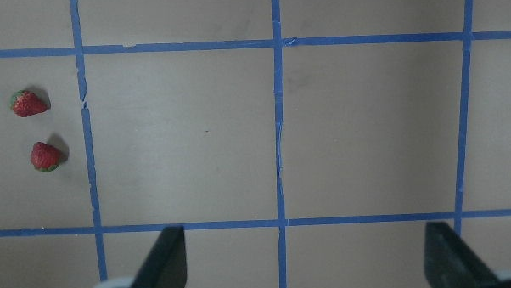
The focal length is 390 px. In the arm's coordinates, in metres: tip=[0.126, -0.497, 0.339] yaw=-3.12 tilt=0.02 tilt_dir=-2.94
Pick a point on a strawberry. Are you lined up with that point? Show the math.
Strawberry: at (25, 103)
Going straight down, the gripper lands at: (279, 110)
Offset right in the picture ≈ -0.303 m
Offset up in the picture ≈ 0.020 m
Picture right, in the arm's axes = (cos(yaw), sin(yaw)) = (cos(-3.12), sin(-3.12)) = (-1.000, -0.022)
Picture up, in the arm's axes = (-sin(yaw), cos(yaw)) = (0.022, -1.000)
Move = offset right × picture right + offset up × picture up = -0.303 × (-1.000, -0.022) + 0.020 × (0.022, -1.000) = (0.303, -0.013) m
Target = tip + move = (0.126, -0.497) + (0.303, -0.013) = (0.429, -0.510) m
Length of the move = √(0.303² + (-0.013)²) = 0.303 m
Lined up (within 0.02 m)? 0.303 ≥ 0.02, so no
